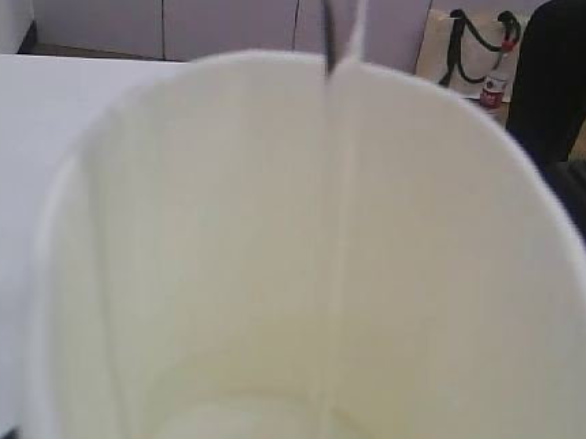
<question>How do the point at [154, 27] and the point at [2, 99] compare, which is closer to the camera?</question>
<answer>point at [2, 99]</answer>
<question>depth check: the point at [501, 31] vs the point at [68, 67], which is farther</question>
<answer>point at [501, 31]</answer>
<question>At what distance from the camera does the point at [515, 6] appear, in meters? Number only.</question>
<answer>1.91</answer>
